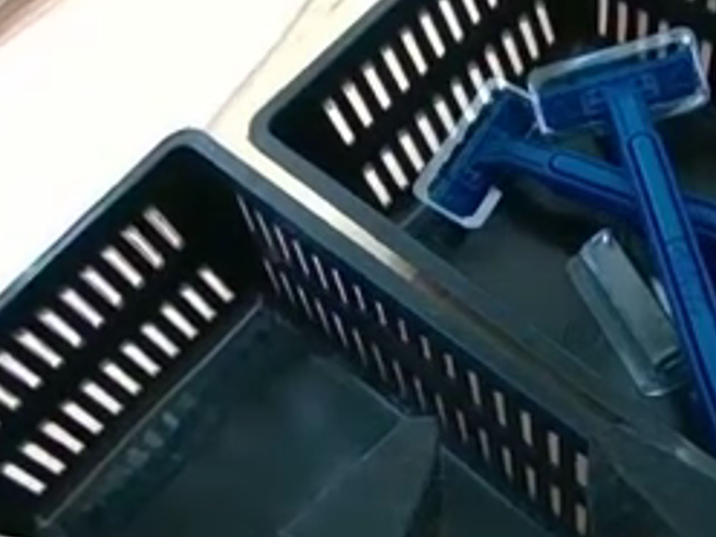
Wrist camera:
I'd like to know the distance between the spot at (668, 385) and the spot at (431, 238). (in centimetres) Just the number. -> 7.4
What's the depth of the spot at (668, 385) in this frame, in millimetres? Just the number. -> 208
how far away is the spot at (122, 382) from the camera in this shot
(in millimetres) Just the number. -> 245
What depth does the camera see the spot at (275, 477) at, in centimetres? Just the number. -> 23.1
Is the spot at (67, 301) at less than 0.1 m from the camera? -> no
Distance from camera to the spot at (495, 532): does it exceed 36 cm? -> no
